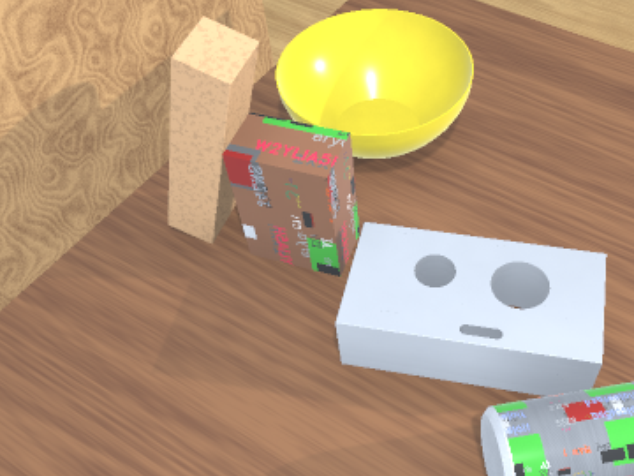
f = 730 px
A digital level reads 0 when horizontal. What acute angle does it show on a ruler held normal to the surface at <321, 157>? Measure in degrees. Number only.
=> 90
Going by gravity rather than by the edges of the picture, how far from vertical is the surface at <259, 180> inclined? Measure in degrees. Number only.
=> 0
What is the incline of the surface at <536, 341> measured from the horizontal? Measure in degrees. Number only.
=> 0
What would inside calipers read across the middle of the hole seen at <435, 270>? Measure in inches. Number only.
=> 1.1
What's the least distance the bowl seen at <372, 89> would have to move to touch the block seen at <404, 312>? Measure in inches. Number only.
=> 2.9
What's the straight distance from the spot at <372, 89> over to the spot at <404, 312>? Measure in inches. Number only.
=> 11.1
